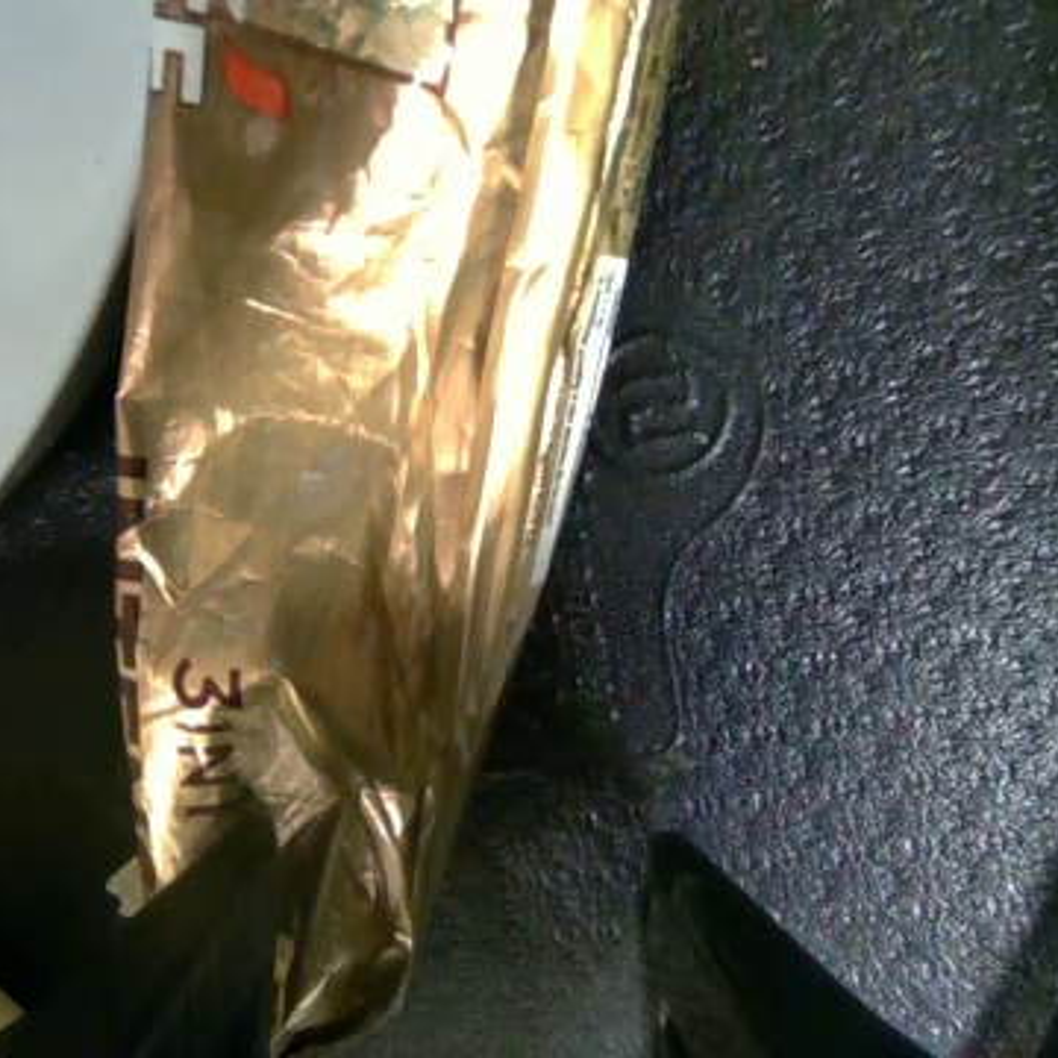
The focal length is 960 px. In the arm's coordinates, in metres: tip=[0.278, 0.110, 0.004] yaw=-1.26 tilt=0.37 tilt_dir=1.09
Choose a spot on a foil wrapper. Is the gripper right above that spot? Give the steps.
Foil wrapper: pixel (395, 142)
Where the gripper would land: (447, 875)
Error right in the picture ≈ -0.004 m
Error up in the picture ≈ 0.070 m
Picture right, in the arm's axes = (cos(yaw), sin(yaw)) = (cos(-1.26), sin(-1.26)) = (0.306, -0.952)
Picture up, in the arm's axes = (-sin(yaw), cos(yaw)) = (0.952, 0.306)
Move = error right × picture right + error up × picture up = -0.004 × (0.306, -0.952) + 0.070 × (0.952, 0.306) = (0.065, 0.025) m
New position = tip + move = (0.278, 0.110) + (0.065, 0.025) = (0.343, 0.135) m
Distance to move = √(0.065² + 0.025²) = 0.070 m
Lined up (within 0.02 m)? 0.070 ≥ 0.02, so no
